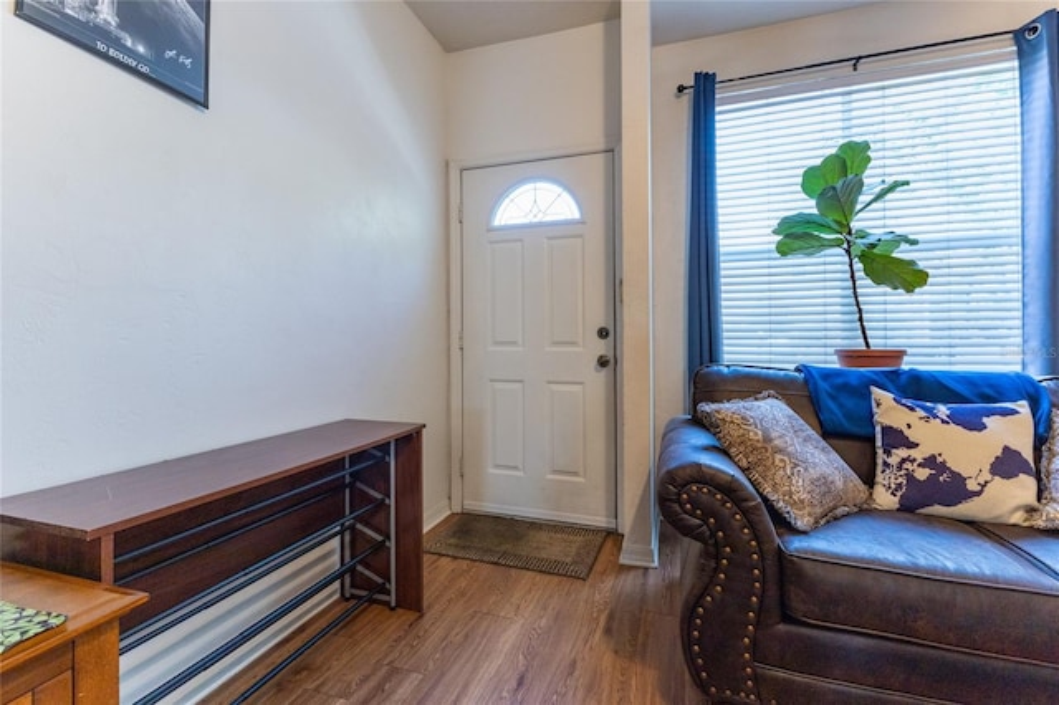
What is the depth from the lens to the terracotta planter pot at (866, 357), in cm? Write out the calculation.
Edges: (836, 356), (905, 356)
True size across the view ≈ 30.0 cm
Apparent size = 905 - 836 = 69 px
Focal length ≈ 470 px
Distance = focal length * true size / apparent size = 470 * 30.0 / 69 = 204.3 cm
